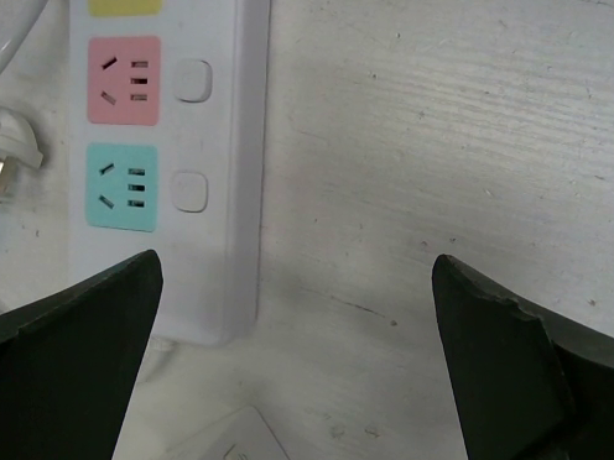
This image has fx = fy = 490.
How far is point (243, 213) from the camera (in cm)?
18.7
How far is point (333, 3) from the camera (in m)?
0.192
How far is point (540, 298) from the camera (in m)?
0.179
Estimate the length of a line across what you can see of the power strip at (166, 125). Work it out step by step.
Actual size: about 8.0 cm
Opposite edges: (69, 124), (262, 126)
Apparent size = sqrt((262 - 69)^2 + (126 - 124)^2) = 193 px
